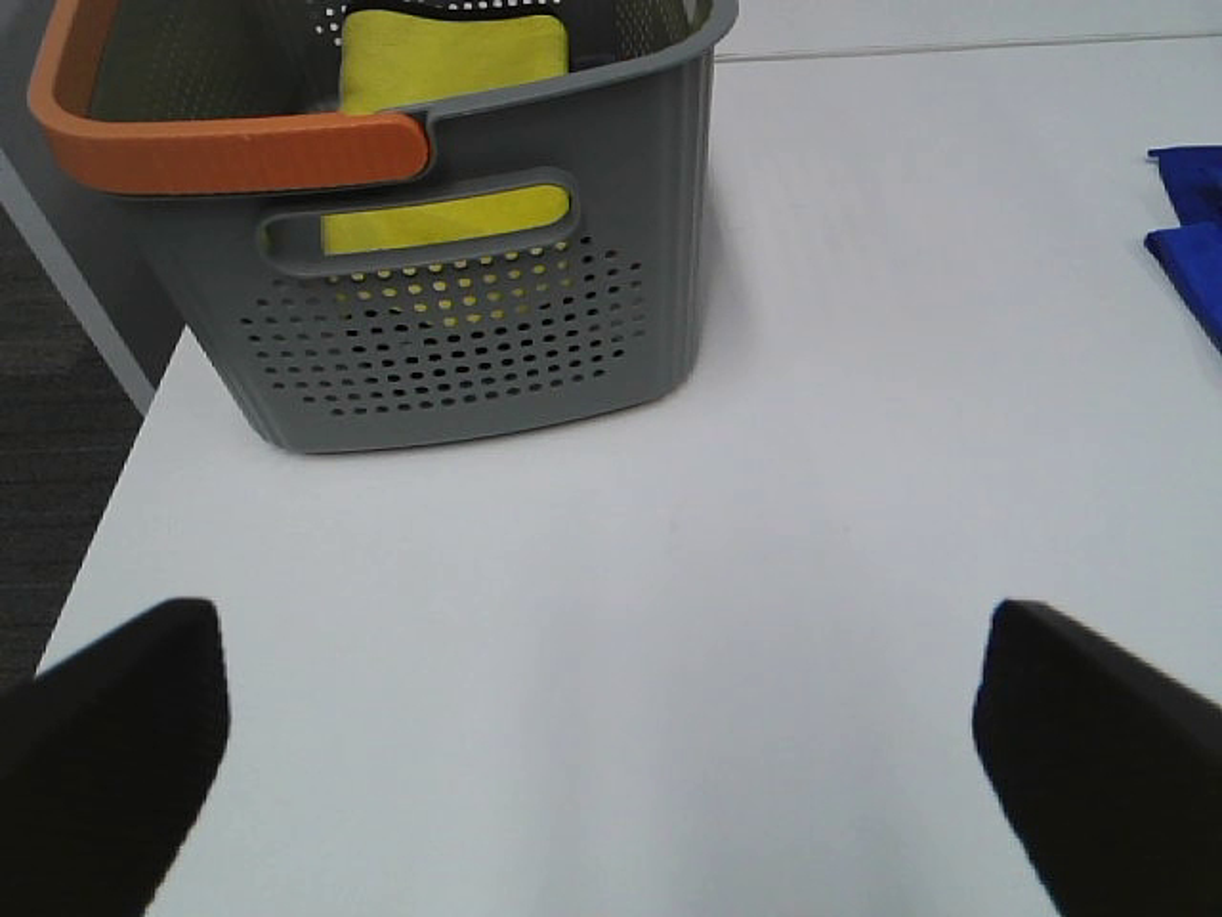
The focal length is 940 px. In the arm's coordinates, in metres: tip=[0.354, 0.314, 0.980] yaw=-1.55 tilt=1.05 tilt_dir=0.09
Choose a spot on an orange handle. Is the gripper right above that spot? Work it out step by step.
Orange handle: at (210, 144)
Spot straight below the gripper: below the image
Gap right in the image ≈ -0.135 m
Gap up in the image ≈ 0.212 m
Image right, in the arm's axes = (cos(yaw), sin(yaw)) = (cos(-1.55), sin(-1.55)) = (0.021, -1.000)
Image up, in the arm's axes = (-sin(yaw), cos(yaw)) = (1.000, 0.021)
Move = gap right × image right + gap up × image up = -0.135 × (0.021, -1.000) + 0.212 × (1.000, 0.021) = (0.209, 0.139) m
New position = tip + move = (0.354, 0.314) + (0.209, 0.139) = (0.563, 0.453) m
Distance to move = √(0.209² + 0.139²) = 0.251 m
Lined up (within 0.02 m)? 0.251 ≥ 0.02, so no
